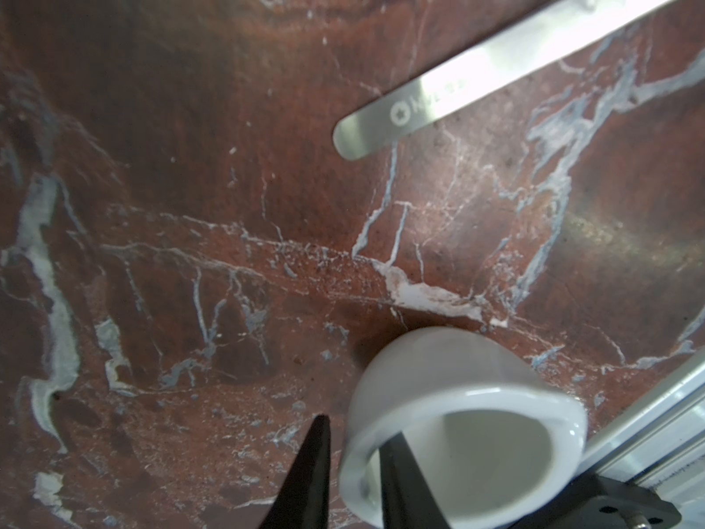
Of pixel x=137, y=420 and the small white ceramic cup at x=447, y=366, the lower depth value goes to the small white ceramic cup at x=447, y=366.
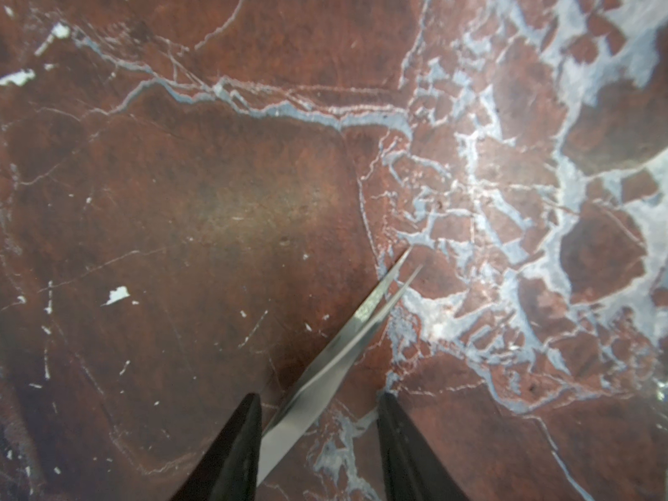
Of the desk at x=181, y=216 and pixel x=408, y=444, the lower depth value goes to pixel x=408, y=444.
